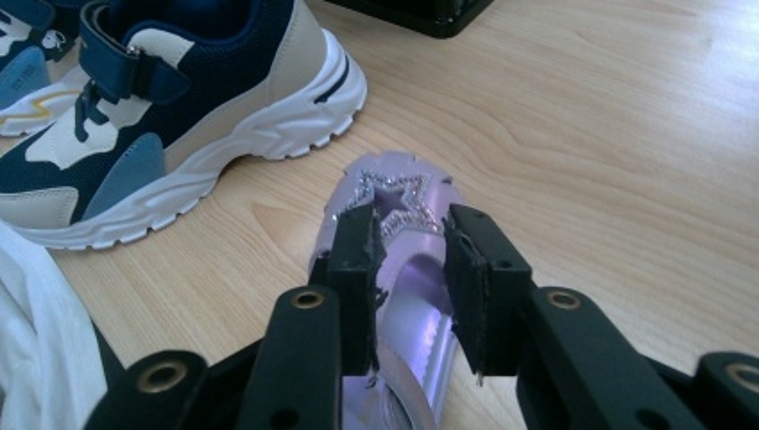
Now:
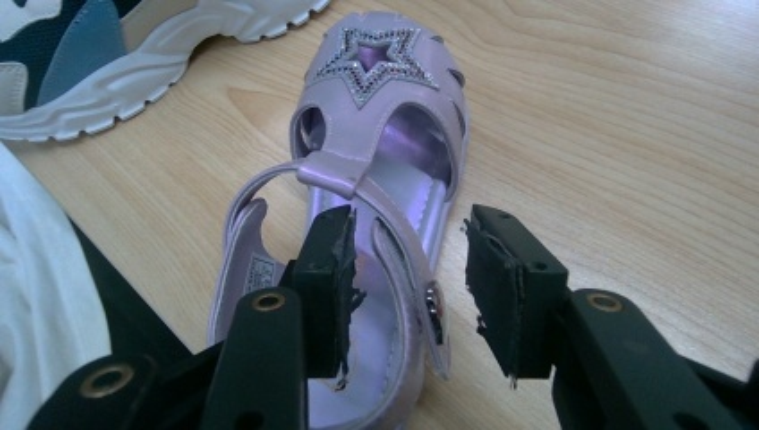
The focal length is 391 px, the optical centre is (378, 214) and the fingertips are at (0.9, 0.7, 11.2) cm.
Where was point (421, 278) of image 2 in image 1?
out of view
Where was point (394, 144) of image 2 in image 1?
[405, 279]
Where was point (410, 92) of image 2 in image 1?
[421, 242]
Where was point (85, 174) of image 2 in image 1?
[114, 282]
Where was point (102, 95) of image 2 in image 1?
[140, 211]
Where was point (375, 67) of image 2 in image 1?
[388, 215]
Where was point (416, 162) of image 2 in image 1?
[426, 294]
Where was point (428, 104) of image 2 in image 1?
[436, 253]
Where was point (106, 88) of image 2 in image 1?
[144, 205]
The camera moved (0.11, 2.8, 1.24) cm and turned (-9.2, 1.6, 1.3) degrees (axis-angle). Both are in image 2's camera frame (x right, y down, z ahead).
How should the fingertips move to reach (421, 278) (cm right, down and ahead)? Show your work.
Match in image 1: out of view, so can't triangulate
Depth ≈ 10.3 cm
Right of the camera = (x - centre x) · depth / focal length = (421 - 378) · 10.3 / 391 = 1.1 cm
Down from the camera = (y - centre y) · depth / focal length = (278 - 214) · 10.3 / 391 = 1.7 cm
From the fingertips = (right, down, depth) - fingertips = (1.1, 1.7, 10.3) - (0.9, 0.7, 11.2) = (0.2, 1.0, -0.9) cm
Between the fingers? yes
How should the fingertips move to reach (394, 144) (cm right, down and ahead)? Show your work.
Match in image 1: (405, 279)
Lens distortion: small
Corrected for the turn = (405, 279) rotated by (9.2, -1.6, -1.3) degrees = (394, 215)
Parallax in y = 215 - 144 = 71 px
Pixels from centre = 215 - 214 = 1 px
Depth = (focal length · move down - pixels from centre · move ahead) / parallax = (391 · 2.8 - 1 · 1.24) / 71 = (1094.8 - 1.24) / 71 = 1093.56 / 71 = 15.4 cm
Right of the camera = (x - centre x) · depth / focal length = (394 - 378) · 15.4 / 391 = 0.6 cm
Down from the camera = (y - centre y) · depth / focal length = (144 - 214) · 15.4 / 391 = -2.8 cm
From the fingertips = (right, down, depth) - fingertips = (0.6, -2.8, 15.4) - (0.9, 0.7, 11.2) = (-0.3, -3.5, 4.2) cm
Between the fingers? no
